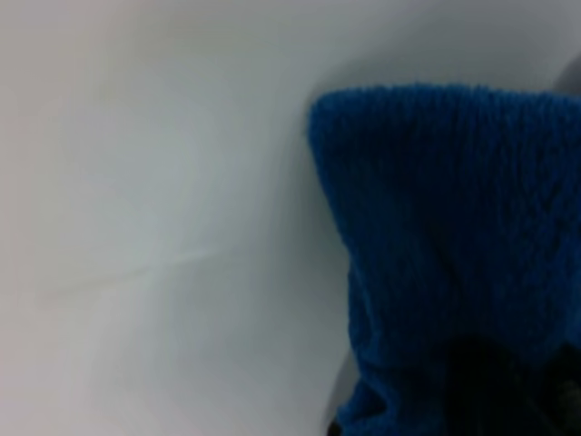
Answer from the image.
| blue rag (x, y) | x=454, y=246 |
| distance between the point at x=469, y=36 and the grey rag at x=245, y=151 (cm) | Not in this picture |
